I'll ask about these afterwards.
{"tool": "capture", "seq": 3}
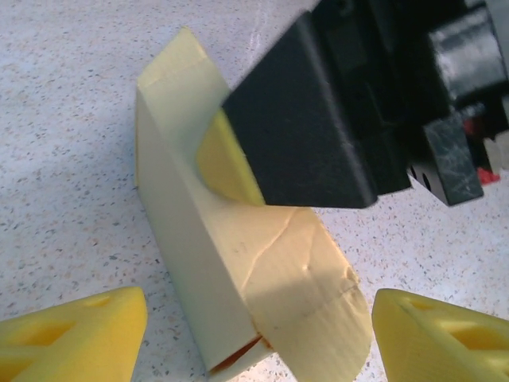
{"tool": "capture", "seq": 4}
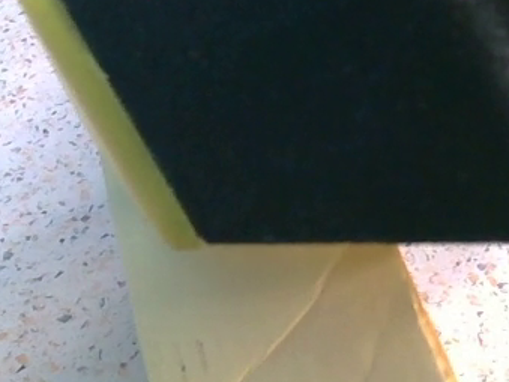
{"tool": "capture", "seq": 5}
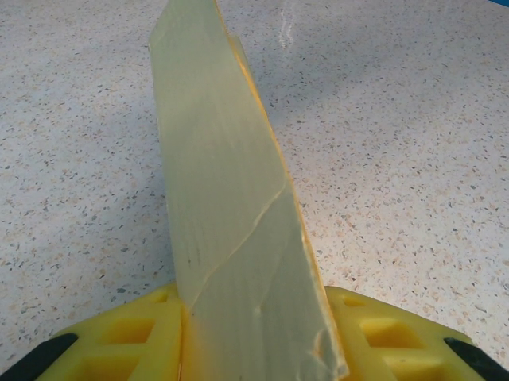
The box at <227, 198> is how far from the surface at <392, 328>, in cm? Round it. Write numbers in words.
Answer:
Five centimetres
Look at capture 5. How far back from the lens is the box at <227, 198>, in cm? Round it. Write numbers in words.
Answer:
Eight centimetres
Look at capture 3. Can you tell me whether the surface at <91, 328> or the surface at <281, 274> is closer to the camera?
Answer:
The surface at <91, 328>
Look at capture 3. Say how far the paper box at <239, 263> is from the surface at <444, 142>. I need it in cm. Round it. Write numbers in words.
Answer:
Eight centimetres
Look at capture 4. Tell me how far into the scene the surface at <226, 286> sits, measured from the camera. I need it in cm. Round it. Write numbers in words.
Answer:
Eight centimetres
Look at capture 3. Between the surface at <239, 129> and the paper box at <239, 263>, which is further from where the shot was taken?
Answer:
The paper box at <239, 263>
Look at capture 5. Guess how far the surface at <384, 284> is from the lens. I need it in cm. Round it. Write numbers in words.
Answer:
Nineteen centimetres
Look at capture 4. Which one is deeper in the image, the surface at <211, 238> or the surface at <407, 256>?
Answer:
The surface at <407, 256>
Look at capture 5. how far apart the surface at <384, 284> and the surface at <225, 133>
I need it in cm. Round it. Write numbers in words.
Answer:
Fifteen centimetres
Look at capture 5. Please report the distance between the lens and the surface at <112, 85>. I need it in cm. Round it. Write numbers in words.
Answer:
Thirty centimetres
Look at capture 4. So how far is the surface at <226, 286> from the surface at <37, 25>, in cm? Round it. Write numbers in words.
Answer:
Four centimetres
